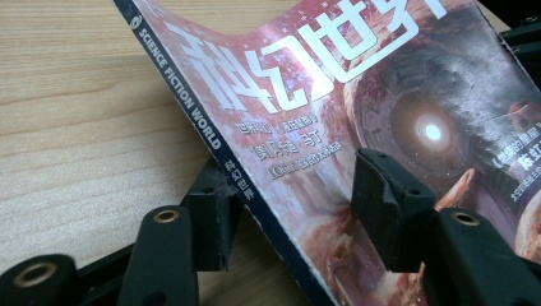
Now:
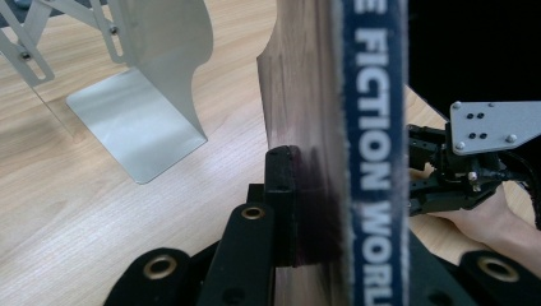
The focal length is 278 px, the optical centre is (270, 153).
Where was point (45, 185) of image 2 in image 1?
out of view
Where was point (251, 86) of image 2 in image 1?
out of view
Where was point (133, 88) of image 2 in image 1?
out of view
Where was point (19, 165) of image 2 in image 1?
out of view
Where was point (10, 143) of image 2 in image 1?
out of view
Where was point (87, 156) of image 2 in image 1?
out of view
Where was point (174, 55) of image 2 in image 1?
out of view
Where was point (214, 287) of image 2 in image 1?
on the gripper
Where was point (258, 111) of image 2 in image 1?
out of view
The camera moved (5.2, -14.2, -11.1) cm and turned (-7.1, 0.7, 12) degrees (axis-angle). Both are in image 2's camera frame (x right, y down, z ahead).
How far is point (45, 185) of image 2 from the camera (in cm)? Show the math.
Match in image 1: out of view, so can't triangulate
Depth ≈ 25.1 cm
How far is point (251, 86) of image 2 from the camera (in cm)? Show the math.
Match in image 1: out of view, so can't triangulate
Depth ≈ 36.6 cm
